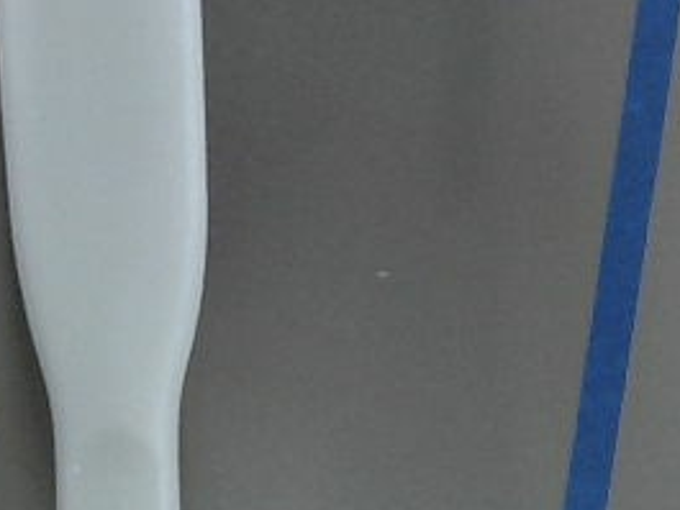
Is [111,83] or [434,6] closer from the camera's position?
[111,83]

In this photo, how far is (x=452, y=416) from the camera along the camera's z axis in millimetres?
290

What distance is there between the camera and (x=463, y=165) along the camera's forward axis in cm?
28.4

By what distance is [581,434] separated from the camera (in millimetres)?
295

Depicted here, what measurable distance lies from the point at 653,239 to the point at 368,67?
0.258ft

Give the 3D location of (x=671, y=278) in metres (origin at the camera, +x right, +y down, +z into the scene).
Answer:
(0.077, 0.005, 0.294)

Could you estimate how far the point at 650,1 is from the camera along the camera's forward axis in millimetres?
287

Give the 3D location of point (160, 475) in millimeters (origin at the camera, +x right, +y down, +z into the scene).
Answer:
(-37, 45, 243)

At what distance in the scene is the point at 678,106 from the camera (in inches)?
11.44

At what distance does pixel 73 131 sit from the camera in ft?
0.718

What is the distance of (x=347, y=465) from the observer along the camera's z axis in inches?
11.32

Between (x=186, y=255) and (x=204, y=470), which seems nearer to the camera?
(x=186, y=255)

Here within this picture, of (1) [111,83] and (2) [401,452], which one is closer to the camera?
(1) [111,83]

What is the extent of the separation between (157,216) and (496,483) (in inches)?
4.64

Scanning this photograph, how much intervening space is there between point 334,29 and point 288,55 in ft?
0.040

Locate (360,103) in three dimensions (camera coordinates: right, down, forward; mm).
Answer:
(5, -35, 280)

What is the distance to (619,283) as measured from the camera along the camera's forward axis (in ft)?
0.960

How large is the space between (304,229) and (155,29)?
0.249 ft

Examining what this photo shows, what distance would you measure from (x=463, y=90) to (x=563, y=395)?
76 millimetres

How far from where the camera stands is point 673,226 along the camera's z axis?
0.293m

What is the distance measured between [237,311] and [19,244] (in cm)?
6.9
